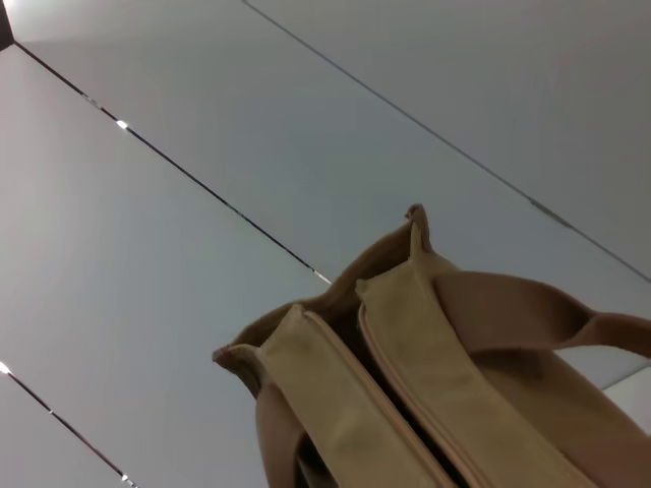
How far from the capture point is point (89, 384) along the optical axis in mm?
800

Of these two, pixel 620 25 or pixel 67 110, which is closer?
pixel 620 25

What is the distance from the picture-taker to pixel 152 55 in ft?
2.81

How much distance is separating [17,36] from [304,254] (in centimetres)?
63.7

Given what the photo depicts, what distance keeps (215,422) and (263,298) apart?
192 mm

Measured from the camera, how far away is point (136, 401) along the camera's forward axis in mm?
802

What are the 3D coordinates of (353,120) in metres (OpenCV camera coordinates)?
(0.024, -0.140, 0.691)

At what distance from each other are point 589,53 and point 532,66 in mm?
48

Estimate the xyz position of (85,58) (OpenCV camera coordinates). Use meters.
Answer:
(-0.383, -0.291, 0.968)

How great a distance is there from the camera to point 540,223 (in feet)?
2.01

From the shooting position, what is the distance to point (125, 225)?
92.9cm

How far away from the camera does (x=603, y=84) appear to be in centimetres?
49.3

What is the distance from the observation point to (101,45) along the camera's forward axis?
3.024 feet

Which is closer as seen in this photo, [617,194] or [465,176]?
[617,194]

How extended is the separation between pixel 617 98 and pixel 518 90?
3.25 inches

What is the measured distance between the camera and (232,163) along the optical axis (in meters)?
0.89

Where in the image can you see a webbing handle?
[529, 314]

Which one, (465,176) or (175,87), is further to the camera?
(175,87)
